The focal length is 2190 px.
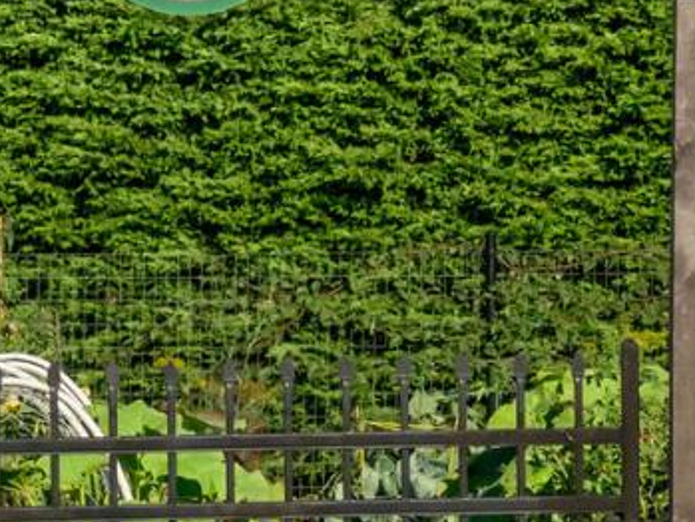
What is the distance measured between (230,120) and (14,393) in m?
3.22

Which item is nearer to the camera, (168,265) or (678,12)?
(678,12)

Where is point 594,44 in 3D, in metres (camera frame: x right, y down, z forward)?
(1.24, -1.09, 11.19)

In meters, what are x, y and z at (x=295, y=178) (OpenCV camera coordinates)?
(-0.26, -0.42, 11.13)

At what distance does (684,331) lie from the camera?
5.69 metres

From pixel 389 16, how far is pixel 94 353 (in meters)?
2.31

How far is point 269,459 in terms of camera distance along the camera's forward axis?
1050cm

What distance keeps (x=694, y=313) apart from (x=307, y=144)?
18.3 ft

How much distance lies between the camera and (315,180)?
1112 centimetres

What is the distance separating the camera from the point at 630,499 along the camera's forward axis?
560 centimetres

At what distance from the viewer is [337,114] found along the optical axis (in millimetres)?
11161

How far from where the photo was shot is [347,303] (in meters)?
10.8

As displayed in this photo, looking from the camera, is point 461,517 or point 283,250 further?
point 283,250

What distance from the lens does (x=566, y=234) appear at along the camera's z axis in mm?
11185

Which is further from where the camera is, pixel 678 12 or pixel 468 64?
pixel 468 64

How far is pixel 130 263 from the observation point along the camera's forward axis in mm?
10605

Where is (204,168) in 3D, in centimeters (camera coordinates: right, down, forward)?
(-73, -47, 1116)

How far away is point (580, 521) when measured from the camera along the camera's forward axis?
223 inches

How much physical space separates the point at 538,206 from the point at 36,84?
103 inches

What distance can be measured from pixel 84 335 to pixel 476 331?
1902mm

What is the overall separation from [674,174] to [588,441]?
0.74 meters
